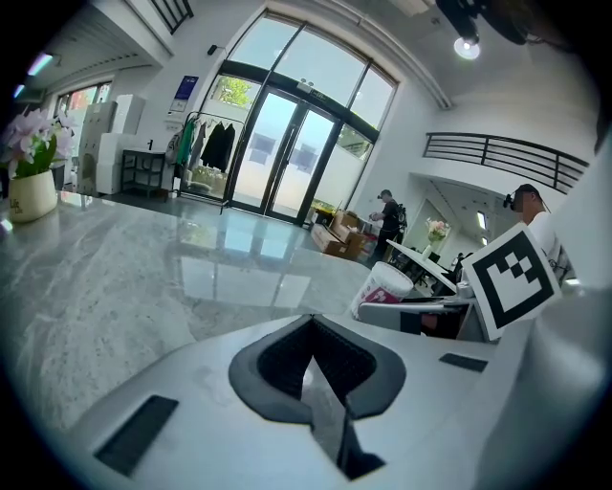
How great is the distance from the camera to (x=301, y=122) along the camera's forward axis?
2193 millimetres

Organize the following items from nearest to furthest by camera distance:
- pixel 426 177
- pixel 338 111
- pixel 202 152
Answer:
pixel 202 152 < pixel 338 111 < pixel 426 177

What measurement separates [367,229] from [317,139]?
6.765 ft

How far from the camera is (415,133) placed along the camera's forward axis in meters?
2.511

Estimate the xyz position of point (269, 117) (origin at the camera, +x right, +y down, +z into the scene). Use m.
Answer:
(-0.713, -2.247, 2.015)

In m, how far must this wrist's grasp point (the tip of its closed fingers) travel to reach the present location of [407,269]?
1.161

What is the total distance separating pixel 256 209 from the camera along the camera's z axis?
2.675 m

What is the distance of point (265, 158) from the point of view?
2336 millimetres

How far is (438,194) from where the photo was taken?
3512mm

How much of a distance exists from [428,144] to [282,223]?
4.130 meters

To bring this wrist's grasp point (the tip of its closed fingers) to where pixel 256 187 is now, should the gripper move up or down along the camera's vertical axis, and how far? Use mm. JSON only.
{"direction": "up", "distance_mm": 1132}

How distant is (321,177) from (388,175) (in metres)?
1.567

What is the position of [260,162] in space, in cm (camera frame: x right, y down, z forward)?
(-88.9, -149.4, 234.4)

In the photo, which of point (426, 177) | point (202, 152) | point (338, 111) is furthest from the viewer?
point (426, 177)

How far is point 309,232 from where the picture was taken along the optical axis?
2.983m

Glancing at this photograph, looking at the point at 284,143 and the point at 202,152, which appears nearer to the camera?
the point at 202,152

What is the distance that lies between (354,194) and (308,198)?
41.84 inches

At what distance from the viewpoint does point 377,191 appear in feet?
9.806

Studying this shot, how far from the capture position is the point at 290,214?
294.1 cm

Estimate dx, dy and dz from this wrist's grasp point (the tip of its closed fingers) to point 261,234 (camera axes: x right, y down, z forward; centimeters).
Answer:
(-70.4, -19.3, 192.2)

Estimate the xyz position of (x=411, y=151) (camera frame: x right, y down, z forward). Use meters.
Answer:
(2.467, -2.252, 2.716)

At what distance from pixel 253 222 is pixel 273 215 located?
0.591 m

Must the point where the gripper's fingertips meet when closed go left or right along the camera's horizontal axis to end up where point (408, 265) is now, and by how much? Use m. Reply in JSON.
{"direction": "right", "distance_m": 0.752}

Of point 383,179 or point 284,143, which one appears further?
point 383,179

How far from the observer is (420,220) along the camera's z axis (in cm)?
376.5

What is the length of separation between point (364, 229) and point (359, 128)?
214.6 cm

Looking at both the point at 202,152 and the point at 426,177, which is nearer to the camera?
the point at 202,152
